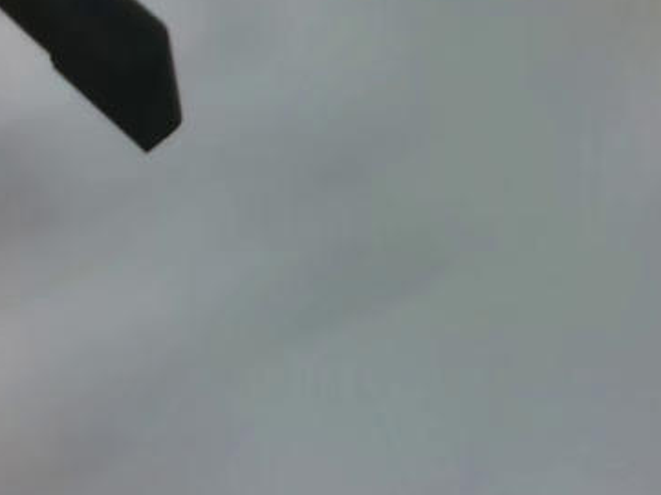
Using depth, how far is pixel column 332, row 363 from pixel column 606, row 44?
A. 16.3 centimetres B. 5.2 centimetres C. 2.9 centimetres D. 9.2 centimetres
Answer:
D. 9.2 centimetres
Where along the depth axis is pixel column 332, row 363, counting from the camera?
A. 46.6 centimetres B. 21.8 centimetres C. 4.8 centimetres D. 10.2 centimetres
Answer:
B. 21.8 centimetres
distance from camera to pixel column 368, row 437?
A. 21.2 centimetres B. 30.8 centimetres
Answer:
A. 21.2 centimetres
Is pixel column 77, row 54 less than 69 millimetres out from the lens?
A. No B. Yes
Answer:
A. No
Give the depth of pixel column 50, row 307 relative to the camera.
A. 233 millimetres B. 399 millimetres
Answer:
A. 233 millimetres
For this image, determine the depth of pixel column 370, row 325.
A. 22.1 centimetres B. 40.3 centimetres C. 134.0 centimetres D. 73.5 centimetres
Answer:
A. 22.1 centimetres
